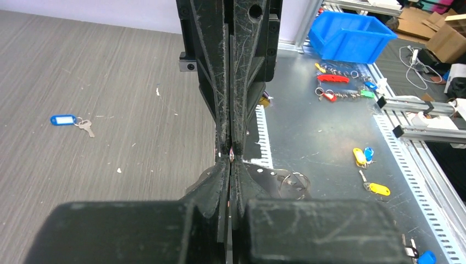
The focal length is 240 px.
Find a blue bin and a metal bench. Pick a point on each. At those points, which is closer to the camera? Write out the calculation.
Blue bin: at (351, 38), depth ≈ 76.1 cm
Metal bench: at (319, 137), depth ≈ 60.7 cm
Comparison: 60.7 < 76.1
Closer: metal bench
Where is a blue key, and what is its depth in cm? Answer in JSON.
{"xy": [63, 120], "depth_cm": 50.5}
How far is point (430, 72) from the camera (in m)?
2.548
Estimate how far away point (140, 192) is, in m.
0.450
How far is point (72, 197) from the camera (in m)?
0.422
